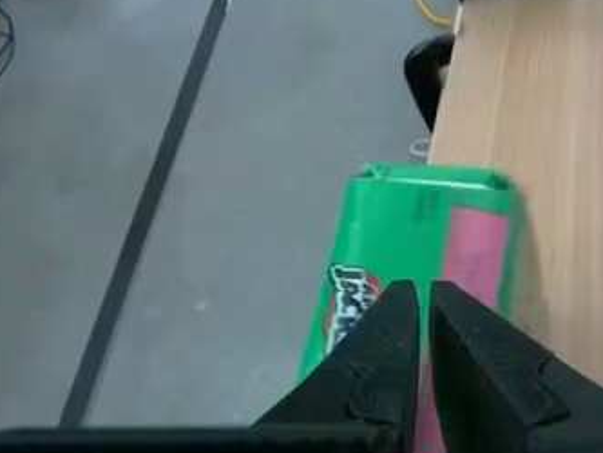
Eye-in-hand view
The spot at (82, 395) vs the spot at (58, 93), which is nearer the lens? spot at (82, 395)
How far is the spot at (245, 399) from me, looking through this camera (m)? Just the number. 1.33
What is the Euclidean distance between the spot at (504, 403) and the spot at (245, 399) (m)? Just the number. 1.32
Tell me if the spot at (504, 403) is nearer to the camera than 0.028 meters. No
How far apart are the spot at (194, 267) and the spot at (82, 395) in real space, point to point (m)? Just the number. 0.41
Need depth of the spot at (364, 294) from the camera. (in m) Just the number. 0.13
